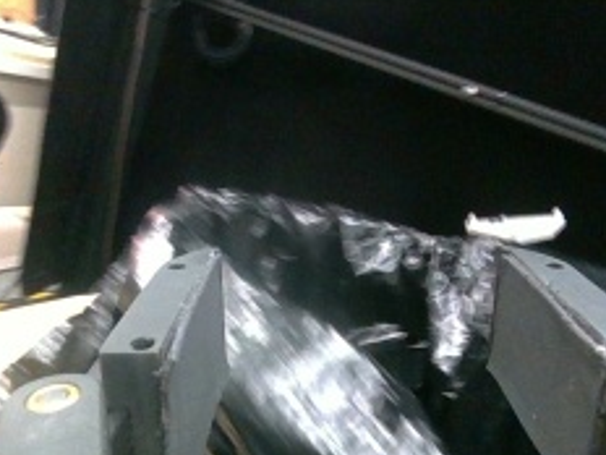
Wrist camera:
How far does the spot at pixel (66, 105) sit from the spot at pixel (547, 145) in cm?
115 centimeters
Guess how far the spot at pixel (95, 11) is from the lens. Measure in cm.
140 centimeters
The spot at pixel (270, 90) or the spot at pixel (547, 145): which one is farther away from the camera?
the spot at pixel (270, 90)
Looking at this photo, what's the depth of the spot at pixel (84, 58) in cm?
143 centimeters
